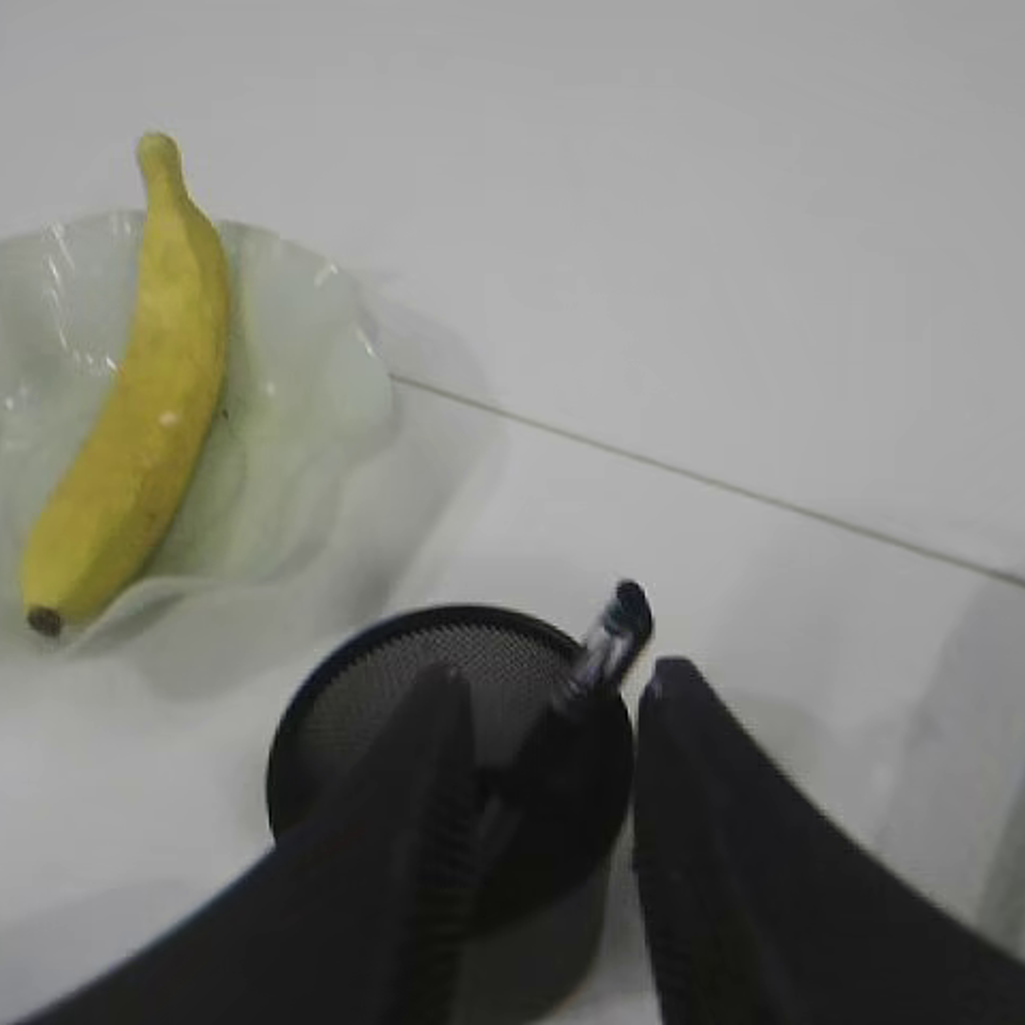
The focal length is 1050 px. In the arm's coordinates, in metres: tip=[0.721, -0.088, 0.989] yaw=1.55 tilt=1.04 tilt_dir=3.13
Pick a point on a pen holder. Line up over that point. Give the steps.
Pen holder: pixel (541, 897)
Spot straight below the gripper: (545, 928)
Error right in the image ≈ 0.000 m
Error up in the image ≈ 0.005 m
Image right, in the arm's axes = (cos(yaw), sin(yaw)) = (cos(1.55), sin(1.55)) = (0.021, 1.000)
Image up, in the arm's axes = (-sin(yaw), cos(yaw)) = (-1.000, 0.021)
Move = error right × image right + error up × image up = 0.000 × (0.021, 1.000) + 0.005 × (-1.000, 0.021) = (-0.005, 0.000) m
New position = tip + move = (0.721, -0.088) + (-0.005, 0.000) = (0.716, -0.088) m
Distance to move = √((-0.005)² + 0.000²) = 0.005 m
Lined up already (within 0.02 m)? 0.005 < 0.02, so yes
